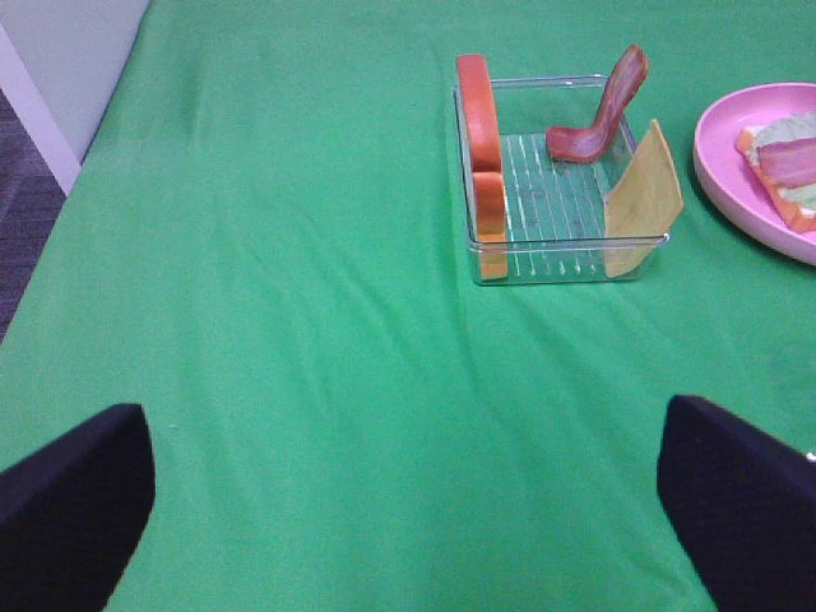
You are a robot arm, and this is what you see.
[request] how much distance between gripper fingers and the tray near [556, 242]
[reply] 32.3 centimetres
